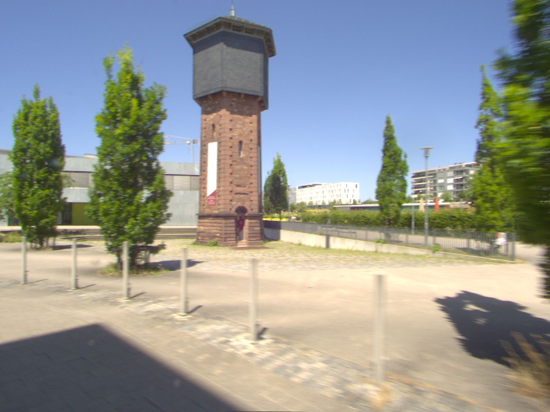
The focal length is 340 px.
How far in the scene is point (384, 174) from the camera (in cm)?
1950

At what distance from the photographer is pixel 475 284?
26.5 ft

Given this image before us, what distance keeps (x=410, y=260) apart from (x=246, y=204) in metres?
17.1

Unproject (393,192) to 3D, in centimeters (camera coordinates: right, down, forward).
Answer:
(670, -75, 1938)

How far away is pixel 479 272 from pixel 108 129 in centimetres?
1088

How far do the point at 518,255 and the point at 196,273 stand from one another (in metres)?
13.1

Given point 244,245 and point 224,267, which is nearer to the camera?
point 224,267

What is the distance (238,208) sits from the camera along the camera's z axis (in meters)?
32.0

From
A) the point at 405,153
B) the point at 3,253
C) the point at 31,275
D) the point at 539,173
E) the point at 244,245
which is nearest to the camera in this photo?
the point at 539,173

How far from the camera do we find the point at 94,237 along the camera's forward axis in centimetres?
3362

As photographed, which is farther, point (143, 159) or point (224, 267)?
point (224, 267)

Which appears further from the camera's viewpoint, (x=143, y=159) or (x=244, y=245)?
(x=244, y=245)

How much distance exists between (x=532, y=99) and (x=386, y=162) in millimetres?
17131

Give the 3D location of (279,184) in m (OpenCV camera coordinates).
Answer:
(0.55, -2.32, 38.57)

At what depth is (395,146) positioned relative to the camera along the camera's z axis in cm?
2003

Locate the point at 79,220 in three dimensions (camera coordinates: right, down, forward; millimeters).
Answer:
(-27676, 1941, 46810)

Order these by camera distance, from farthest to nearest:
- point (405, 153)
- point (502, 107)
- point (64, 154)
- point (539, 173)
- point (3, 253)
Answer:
point (405, 153) > point (64, 154) > point (3, 253) > point (502, 107) > point (539, 173)

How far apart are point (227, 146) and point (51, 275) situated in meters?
20.7

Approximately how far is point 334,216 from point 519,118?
50.2 meters

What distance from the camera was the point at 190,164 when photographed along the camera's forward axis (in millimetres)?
45962

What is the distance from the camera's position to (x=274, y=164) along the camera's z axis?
39.5 meters

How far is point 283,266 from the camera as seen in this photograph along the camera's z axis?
33.3ft

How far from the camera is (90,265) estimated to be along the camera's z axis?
9.52 meters
